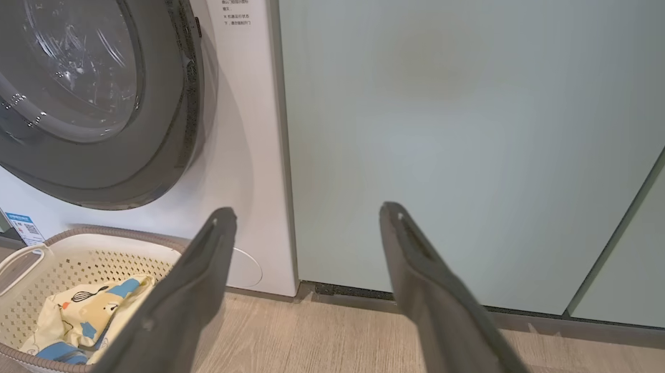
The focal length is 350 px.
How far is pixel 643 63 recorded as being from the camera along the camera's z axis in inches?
13.30

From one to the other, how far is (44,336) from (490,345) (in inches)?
25.92

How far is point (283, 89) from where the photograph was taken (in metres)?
0.408

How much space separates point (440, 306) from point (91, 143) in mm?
543

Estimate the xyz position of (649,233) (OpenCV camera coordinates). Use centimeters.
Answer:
(39.4, 5.8, 45.1)

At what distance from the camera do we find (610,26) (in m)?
0.322

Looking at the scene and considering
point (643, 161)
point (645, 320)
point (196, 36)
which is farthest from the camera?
point (645, 320)

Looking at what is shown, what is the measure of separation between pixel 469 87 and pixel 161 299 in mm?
371

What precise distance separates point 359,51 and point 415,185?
0.598 feet

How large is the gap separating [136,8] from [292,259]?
408 mm

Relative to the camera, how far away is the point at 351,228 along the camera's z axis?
0.513 metres

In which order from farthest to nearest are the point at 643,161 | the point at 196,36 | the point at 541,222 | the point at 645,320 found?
the point at 645,320 > the point at 541,222 > the point at 643,161 > the point at 196,36

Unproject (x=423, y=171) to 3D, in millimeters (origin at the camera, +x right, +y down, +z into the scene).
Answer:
(110, -19, 439)

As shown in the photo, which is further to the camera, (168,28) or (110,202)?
(110,202)

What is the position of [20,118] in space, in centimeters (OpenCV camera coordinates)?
(-46.4, -10.1, 47.8)

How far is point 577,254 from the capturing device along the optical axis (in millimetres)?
485

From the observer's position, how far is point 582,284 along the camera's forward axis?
518 mm

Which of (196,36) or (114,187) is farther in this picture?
(114,187)

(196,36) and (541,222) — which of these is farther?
(541,222)

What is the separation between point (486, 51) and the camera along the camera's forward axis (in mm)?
347

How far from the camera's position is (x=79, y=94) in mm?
470

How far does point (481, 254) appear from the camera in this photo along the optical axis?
50.9 cm

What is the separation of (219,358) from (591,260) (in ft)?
1.851
